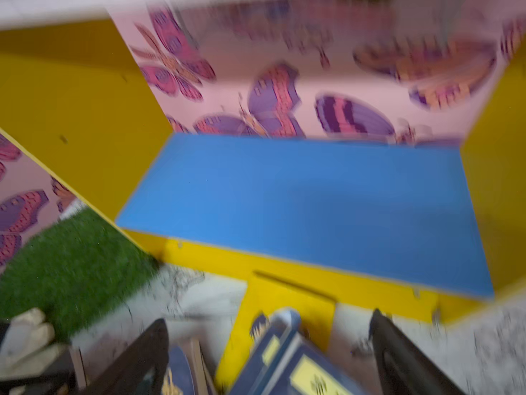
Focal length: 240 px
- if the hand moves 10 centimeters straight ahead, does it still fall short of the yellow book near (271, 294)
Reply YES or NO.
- YES
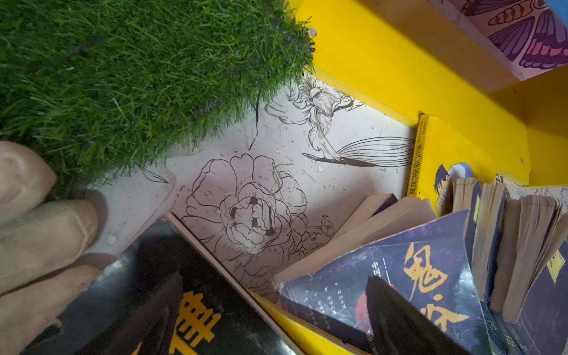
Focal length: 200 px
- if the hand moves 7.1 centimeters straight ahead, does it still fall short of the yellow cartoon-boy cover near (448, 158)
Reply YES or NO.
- YES
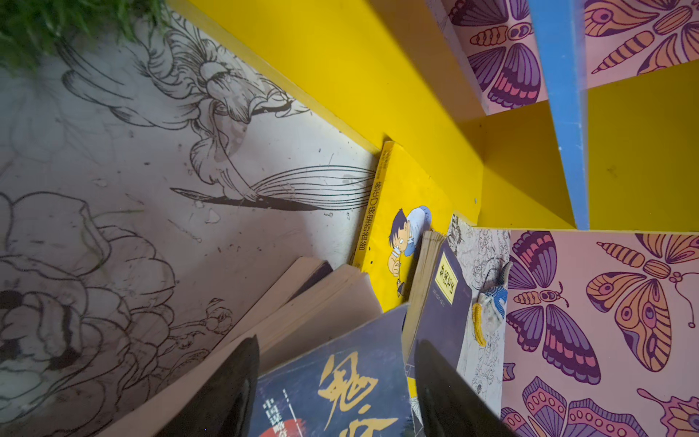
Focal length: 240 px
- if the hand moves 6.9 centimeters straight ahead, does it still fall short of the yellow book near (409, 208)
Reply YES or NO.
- YES
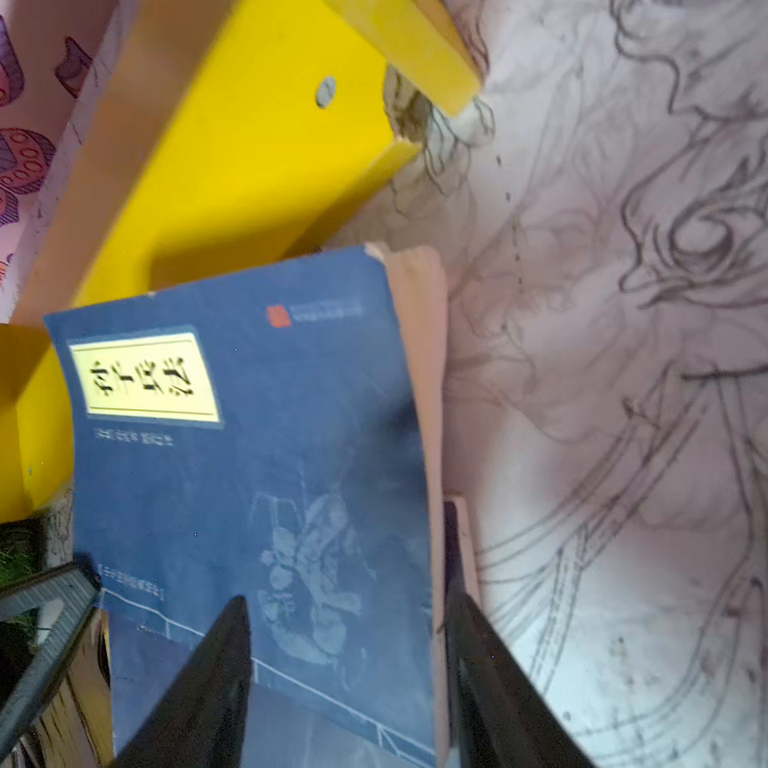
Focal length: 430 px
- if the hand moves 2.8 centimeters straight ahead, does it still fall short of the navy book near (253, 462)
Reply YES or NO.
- YES
